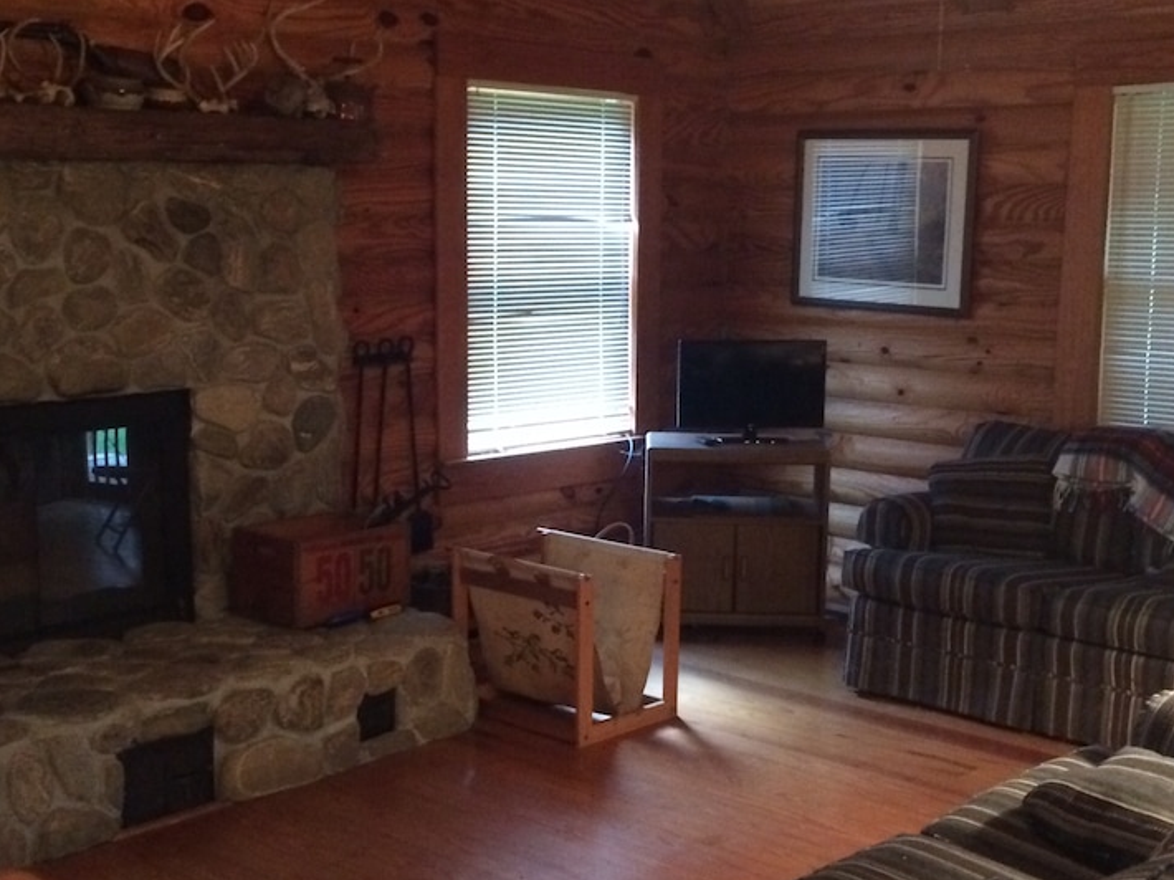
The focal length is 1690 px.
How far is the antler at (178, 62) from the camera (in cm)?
477.0
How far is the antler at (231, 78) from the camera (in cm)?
492.6
